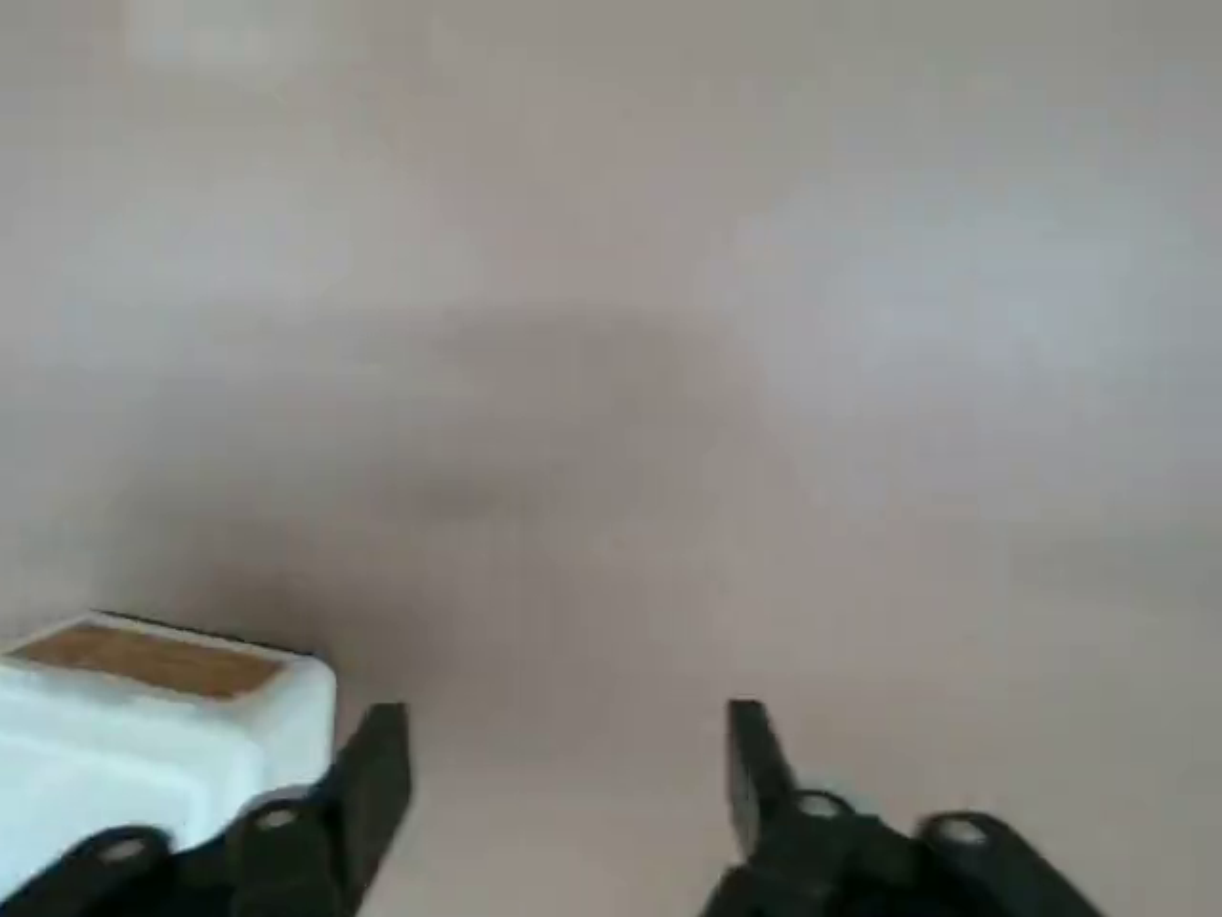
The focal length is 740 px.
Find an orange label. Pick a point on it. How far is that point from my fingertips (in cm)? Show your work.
Where the fingertips would meet: pixel (573, 720), depth ≈ 15.6 cm
Orange label: pixel (155, 660), depth ≈ 47.4 cm
Forward = object depth - fingertip depth = 47.4 - 15.6 = 31.8 cm
Right of the fingertips ≈ -28.7 cm
Down from the fingertips ≈ 7.4 cm
Total distance = √(forward² + right² + down²) = √(31.8² + (-28.7)² + 7.4²) = 43.5 cm
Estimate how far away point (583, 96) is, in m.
0.437
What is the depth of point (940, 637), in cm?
46.8
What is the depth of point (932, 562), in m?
0.460
